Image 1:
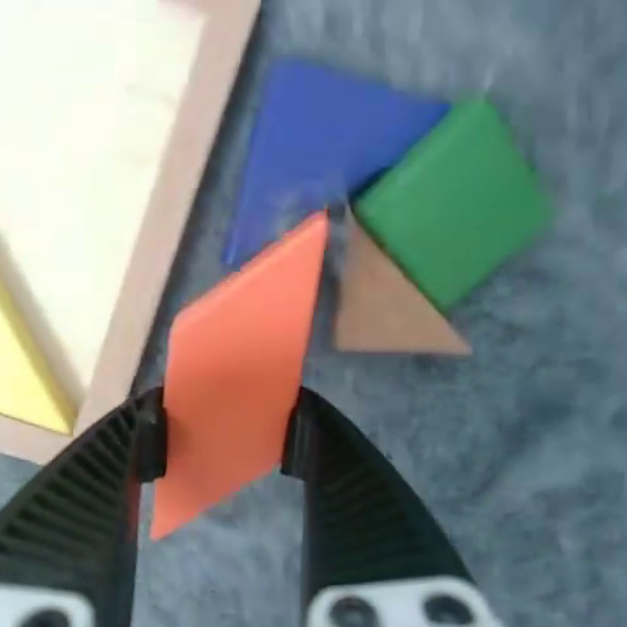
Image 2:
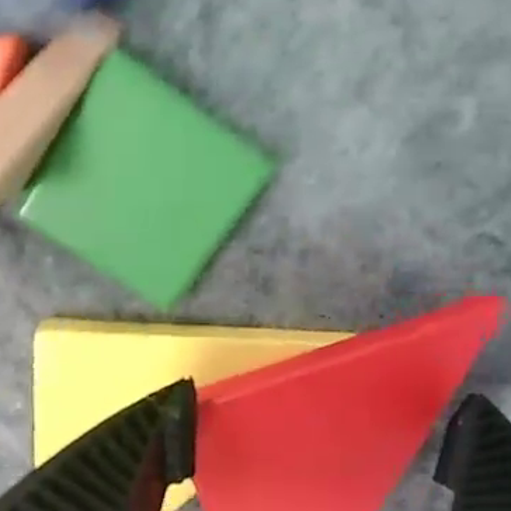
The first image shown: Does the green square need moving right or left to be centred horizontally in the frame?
Left.
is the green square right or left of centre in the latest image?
Left.
